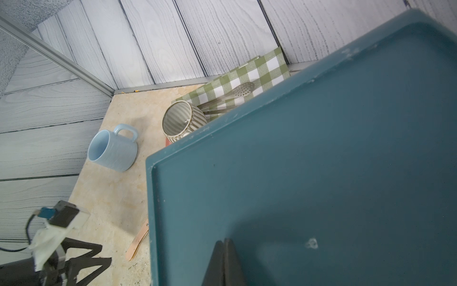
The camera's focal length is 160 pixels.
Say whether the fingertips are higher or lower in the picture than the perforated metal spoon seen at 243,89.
Lower
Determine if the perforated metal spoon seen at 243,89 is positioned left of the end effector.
No
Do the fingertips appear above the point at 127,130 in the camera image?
No
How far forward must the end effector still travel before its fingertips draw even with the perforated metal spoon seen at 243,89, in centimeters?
36.0 centimeters
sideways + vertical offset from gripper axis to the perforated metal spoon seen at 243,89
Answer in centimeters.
3.9 centimeters to the right, then 3.2 centimeters up
